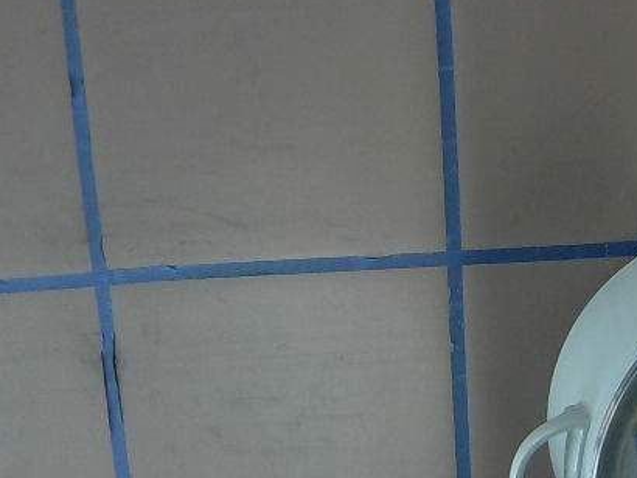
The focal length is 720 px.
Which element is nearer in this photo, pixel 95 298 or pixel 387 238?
pixel 387 238

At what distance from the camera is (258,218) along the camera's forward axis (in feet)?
1.586

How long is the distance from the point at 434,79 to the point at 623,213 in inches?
5.82

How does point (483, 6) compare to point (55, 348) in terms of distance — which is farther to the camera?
point (55, 348)

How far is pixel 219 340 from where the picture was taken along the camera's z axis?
499 mm

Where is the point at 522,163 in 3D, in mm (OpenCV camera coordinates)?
(130, -48, 450)

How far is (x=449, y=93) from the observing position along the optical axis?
0.452m

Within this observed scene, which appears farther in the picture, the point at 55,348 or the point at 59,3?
the point at 55,348

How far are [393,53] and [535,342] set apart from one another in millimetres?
209

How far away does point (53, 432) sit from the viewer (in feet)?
1.736

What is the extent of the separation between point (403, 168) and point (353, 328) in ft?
0.367

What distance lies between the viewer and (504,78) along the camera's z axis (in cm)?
44.5

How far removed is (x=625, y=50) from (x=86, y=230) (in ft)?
1.216

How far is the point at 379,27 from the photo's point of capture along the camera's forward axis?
45.4 centimetres

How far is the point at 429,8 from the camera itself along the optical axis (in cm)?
44.8

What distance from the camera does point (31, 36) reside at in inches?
19.45

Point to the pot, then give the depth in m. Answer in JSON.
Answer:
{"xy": [588, 396], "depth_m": 0.357}

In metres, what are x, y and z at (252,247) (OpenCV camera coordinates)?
(-0.044, 0.006, 0.487)
